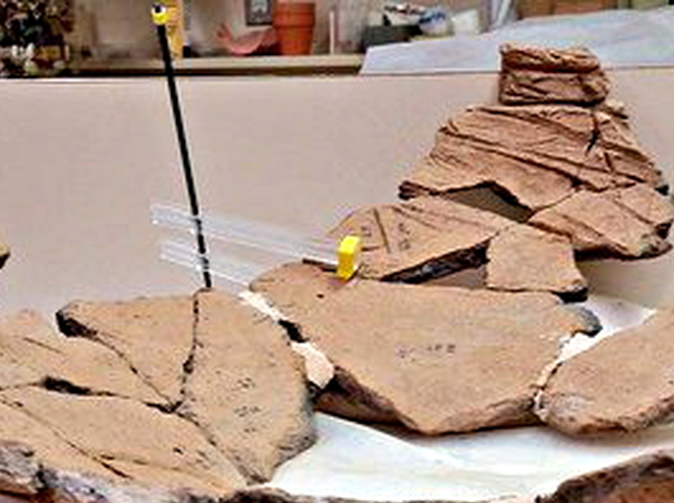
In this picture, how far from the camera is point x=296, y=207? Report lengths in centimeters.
113.4
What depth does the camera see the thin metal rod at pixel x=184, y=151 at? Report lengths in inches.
44.1
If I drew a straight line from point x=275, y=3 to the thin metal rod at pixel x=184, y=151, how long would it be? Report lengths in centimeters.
28.2
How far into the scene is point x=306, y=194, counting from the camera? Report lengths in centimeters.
113.2
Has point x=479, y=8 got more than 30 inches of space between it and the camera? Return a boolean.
True
